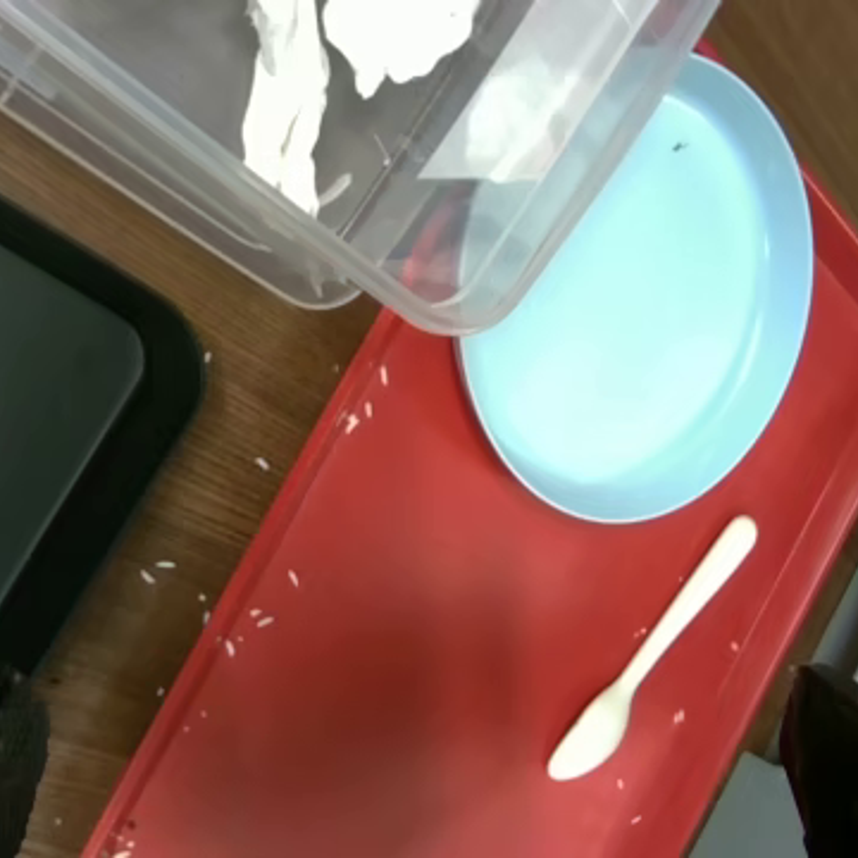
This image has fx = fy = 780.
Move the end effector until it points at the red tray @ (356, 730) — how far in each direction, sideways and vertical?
2 centimetres to the left, then 17 centimetres down
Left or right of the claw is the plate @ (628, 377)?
right
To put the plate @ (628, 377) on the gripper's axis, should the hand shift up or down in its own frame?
down
